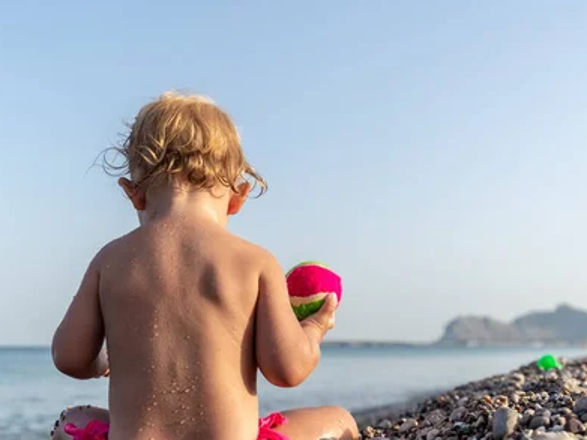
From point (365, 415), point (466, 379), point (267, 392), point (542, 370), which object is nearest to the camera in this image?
point (542, 370)

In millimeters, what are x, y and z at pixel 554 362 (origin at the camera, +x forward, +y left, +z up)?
(8696, -3008, -1654)

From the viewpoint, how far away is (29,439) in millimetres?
9712

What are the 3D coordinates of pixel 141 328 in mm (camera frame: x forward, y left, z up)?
(3020, 634, -452)

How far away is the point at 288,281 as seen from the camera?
3848 millimetres

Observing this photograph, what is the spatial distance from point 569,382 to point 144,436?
278cm

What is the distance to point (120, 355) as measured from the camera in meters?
3.06

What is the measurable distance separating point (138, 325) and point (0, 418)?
10765 millimetres

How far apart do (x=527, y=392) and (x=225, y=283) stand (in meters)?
2.06

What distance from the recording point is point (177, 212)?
3233 mm

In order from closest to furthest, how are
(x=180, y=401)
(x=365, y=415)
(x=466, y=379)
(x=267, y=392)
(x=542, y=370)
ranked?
(x=180, y=401)
(x=542, y=370)
(x=365, y=415)
(x=267, y=392)
(x=466, y=379)

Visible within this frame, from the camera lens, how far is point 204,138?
3.31 m

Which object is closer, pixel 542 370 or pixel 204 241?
pixel 204 241

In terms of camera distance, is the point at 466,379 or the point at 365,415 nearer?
the point at 365,415

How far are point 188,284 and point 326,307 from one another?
911mm

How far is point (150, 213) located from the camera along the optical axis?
10.9ft

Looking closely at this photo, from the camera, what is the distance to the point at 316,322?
11.8 ft

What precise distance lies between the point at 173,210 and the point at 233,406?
2.92 ft

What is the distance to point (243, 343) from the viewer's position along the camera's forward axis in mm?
3091

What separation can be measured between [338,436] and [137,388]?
3.51 feet

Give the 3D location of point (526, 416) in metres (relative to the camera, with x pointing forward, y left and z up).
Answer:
(3.21, -0.99, -0.84)

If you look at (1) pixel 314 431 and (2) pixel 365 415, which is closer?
(1) pixel 314 431

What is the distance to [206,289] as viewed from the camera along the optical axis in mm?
3016
